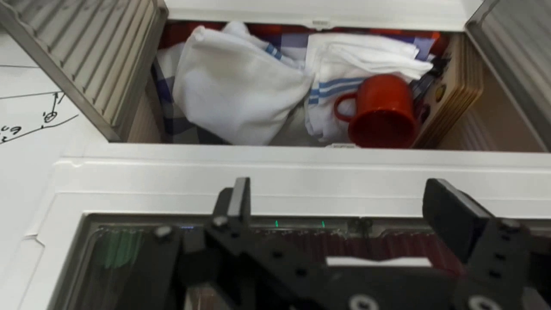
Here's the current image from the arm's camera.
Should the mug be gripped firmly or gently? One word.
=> Gently
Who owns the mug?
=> I can't tell who owns the mug from a photo.
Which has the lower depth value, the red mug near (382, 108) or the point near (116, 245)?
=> the point near (116, 245)
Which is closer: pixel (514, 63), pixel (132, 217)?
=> pixel (132, 217)
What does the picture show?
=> A black gripper is above a white-framed container, with an open compartment beyond it holding white cloths with blue stripes, a red mug and some wooden pieces.
